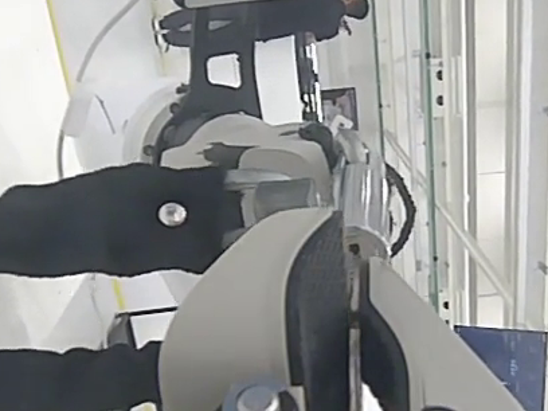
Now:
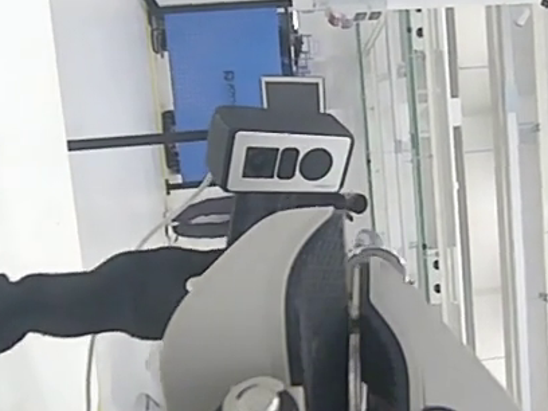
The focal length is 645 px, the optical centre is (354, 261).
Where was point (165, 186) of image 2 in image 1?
out of view
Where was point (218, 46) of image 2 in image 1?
out of view
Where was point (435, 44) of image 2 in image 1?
out of view
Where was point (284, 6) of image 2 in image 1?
out of view
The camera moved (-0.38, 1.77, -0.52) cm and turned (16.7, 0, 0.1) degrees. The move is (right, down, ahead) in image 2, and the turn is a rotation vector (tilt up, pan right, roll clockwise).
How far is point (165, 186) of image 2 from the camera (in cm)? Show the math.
In image 1: out of view, so can't triangulate
Estimated depth ~ 459.8 cm
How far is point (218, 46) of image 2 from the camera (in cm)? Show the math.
In image 1: out of view, so can't triangulate
Estimated depth ~ 442.7 cm
